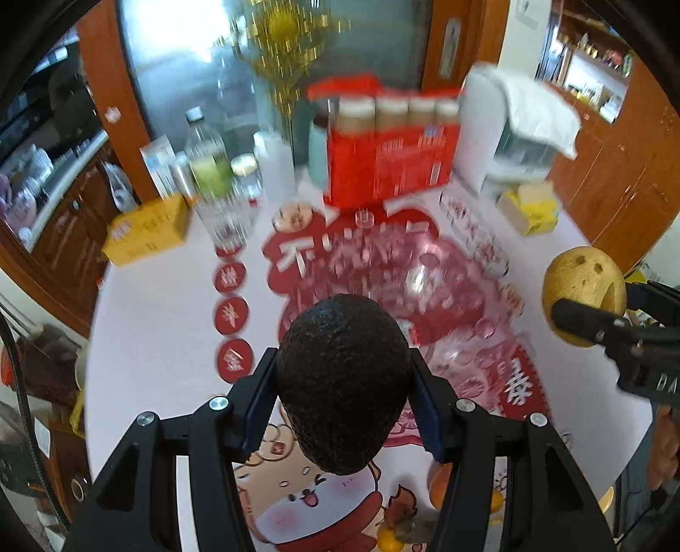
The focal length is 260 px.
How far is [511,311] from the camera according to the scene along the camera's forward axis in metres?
0.357

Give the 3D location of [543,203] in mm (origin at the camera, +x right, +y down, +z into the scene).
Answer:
(451, -185, 420)

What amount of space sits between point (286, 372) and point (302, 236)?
36.0 cm

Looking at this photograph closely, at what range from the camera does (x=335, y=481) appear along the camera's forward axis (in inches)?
9.44

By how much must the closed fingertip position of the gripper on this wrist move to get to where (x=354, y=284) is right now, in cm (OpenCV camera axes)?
(2.2, -4.0, 22.0)

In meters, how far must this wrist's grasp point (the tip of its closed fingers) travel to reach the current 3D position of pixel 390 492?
0.235

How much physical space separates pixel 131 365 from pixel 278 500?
0.288 metres

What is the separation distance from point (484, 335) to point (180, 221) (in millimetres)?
530

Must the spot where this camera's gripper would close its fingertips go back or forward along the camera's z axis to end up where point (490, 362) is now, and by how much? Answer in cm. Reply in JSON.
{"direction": "forward", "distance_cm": 13.4}

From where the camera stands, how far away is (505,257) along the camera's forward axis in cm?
41.6

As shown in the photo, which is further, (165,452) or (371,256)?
(371,256)

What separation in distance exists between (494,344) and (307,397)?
283mm

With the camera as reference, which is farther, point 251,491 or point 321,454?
point 251,491

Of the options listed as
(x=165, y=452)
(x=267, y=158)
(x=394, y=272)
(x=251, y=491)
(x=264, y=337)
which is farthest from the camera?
(x=267, y=158)

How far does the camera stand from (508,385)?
29.5 centimetres

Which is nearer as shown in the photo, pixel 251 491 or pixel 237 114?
pixel 251 491

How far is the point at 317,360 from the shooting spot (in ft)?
0.273

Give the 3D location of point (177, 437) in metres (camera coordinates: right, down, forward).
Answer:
(-0.049, 0.046, 0.059)

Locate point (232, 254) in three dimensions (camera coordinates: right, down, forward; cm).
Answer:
(-17.4, -5.5, 40.5)

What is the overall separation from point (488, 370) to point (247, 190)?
50.5 centimetres

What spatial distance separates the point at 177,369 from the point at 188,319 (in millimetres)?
77

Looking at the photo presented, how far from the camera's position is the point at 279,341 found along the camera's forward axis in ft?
1.087

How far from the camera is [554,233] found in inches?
18.22

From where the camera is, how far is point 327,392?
81mm

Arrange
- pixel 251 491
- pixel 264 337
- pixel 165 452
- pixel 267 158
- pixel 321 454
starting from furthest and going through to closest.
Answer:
1. pixel 267 158
2. pixel 264 337
3. pixel 251 491
4. pixel 321 454
5. pixel 165 452

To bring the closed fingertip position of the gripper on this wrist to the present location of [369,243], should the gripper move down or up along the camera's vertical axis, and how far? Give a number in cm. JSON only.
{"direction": "up", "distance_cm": 9.5}

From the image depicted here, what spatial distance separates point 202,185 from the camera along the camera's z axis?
0.411m
